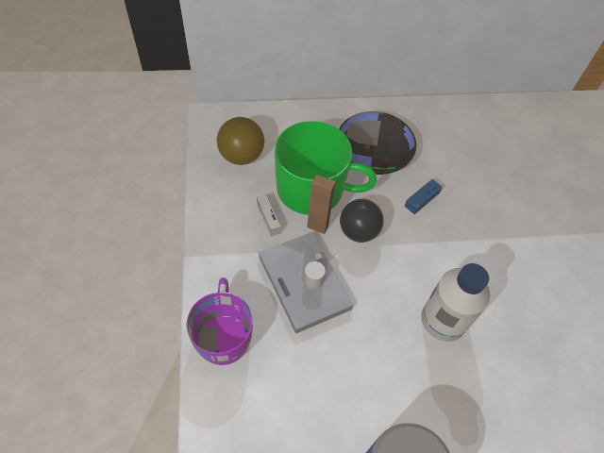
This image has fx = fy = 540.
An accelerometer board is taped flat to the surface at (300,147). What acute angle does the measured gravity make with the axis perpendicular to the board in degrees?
88
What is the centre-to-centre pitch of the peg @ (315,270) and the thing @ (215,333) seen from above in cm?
12.9
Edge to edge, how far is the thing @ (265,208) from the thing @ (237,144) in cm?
5.6
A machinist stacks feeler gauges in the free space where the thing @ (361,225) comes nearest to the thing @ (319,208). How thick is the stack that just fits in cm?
1.3
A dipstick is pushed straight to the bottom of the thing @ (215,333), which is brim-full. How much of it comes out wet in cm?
5.5
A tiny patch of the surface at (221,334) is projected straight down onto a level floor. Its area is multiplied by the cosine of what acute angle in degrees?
0
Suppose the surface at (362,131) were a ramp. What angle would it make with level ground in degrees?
31
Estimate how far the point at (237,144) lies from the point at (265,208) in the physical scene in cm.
9.4
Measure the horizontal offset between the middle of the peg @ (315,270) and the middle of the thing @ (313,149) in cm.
15.3
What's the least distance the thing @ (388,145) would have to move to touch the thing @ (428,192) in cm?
3.7
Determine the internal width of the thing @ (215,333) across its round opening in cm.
6.9
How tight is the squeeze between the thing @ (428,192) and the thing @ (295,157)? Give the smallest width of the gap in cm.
5.1
